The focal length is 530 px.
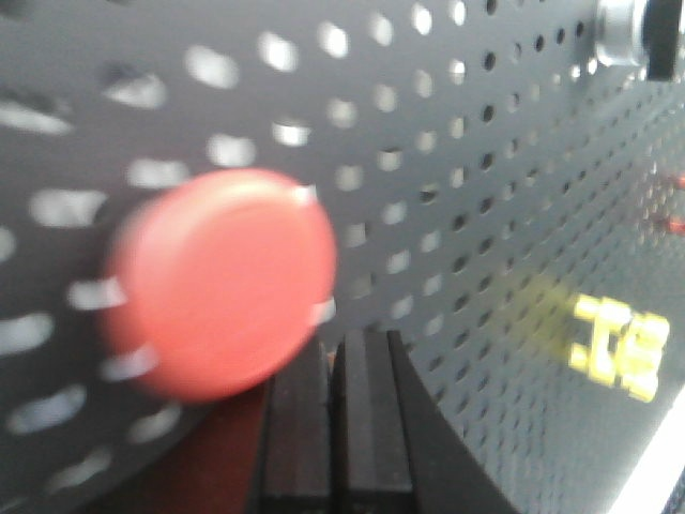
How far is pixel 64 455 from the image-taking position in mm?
101

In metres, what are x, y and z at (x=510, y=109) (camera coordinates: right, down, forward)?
(0.062, -0.042, 0.182)

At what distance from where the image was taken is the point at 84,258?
0.315 feet

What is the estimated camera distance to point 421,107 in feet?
0.490

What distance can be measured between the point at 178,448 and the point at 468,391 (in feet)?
0.434

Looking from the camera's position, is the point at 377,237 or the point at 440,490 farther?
the point at 377,237

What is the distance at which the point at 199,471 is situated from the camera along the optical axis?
0.342ft

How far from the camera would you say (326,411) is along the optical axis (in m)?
0.087

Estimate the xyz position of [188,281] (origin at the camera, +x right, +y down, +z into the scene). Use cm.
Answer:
(-2.4, 0.8, 8.9)

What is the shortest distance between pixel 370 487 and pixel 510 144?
148 millimetres

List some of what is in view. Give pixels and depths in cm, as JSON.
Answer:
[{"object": "blurred red button", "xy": [221, 283], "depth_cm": 9.4}]

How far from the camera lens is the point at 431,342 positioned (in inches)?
7.21

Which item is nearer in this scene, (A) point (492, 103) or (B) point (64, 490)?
(B) point (64, 490)

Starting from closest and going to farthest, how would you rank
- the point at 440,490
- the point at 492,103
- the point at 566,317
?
the point at 440,490
the point at 492,103
the point at 566,317

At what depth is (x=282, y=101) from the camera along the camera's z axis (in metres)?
0.116

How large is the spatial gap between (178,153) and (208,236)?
2.2cm

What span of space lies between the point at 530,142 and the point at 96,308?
0.161 meters

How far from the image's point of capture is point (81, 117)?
9.1cm
